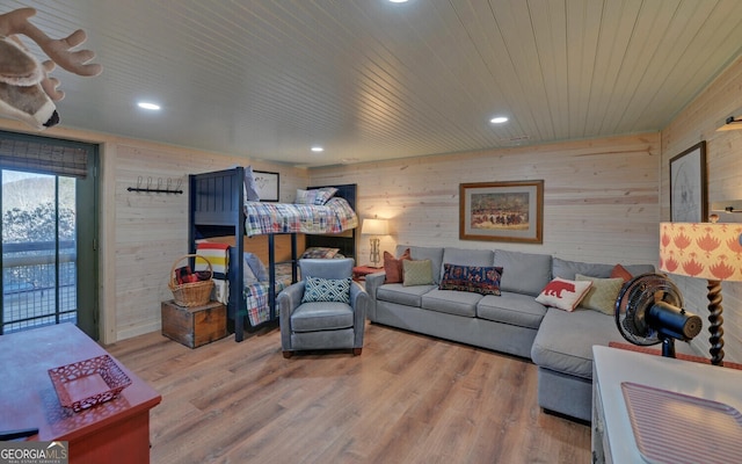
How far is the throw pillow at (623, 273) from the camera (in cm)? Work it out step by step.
Endpoints: (612, 269), (633, 276)
Actual size ≈ 21.9 cm
Apparent size = √((633 − 612)² + (276 − 269)²) = 22 px
Focal length ≈ 320 px
Depth = focal length × actual size ÷ apparent size = 320 × 21.9 ÷ 22 = 318.5 cm
